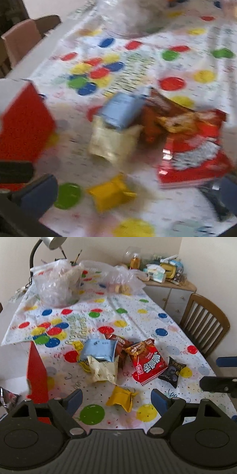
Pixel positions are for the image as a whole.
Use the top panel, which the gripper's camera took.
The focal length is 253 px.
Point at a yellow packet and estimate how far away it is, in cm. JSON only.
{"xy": [111, 190], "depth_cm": 30.5}
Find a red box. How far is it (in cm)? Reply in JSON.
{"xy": [27, 118], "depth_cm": 37.6}
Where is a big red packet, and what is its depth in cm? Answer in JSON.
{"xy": [191, 154], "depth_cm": 31.6}
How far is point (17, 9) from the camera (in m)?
2.76
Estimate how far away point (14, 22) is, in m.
2.93
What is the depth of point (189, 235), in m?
0.27
